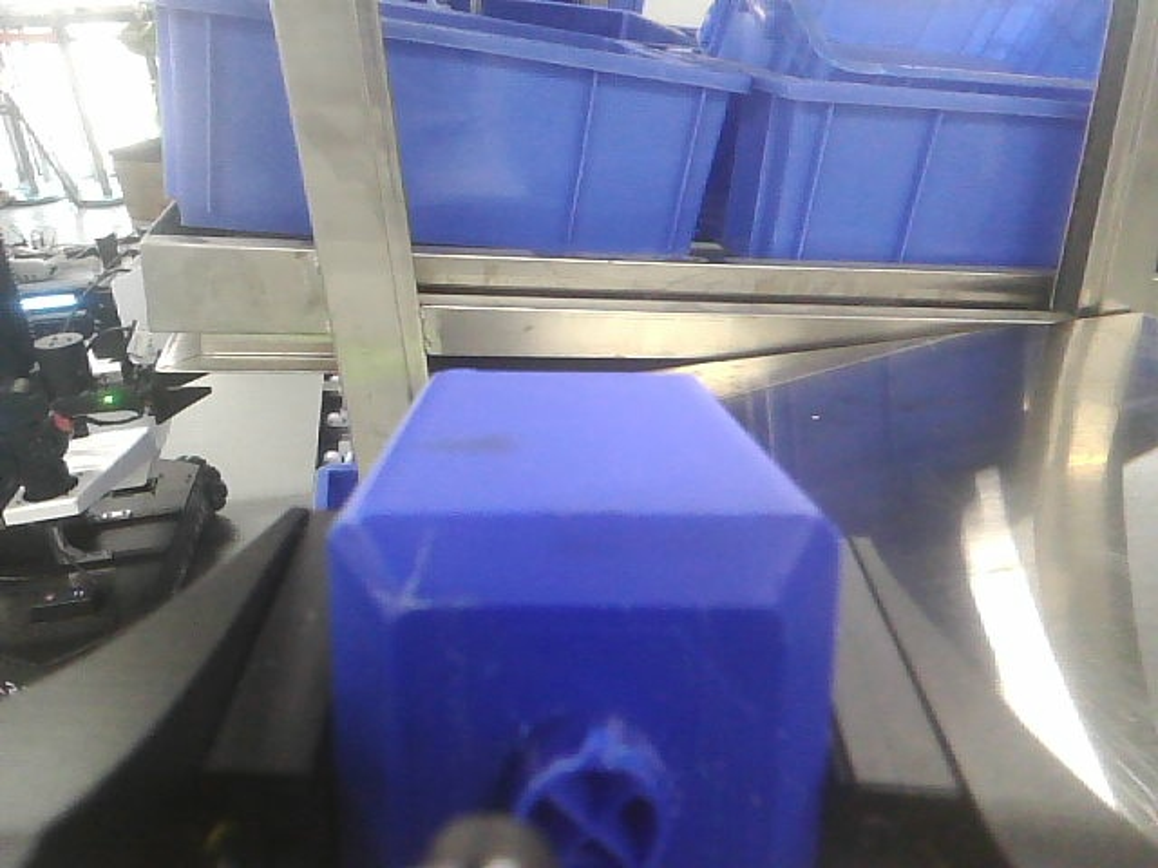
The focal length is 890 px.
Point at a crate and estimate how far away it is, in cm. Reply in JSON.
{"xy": [851, 172], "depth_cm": 72.9}
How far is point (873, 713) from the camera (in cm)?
8.0
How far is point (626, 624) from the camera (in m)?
0.07
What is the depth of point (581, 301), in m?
0.67
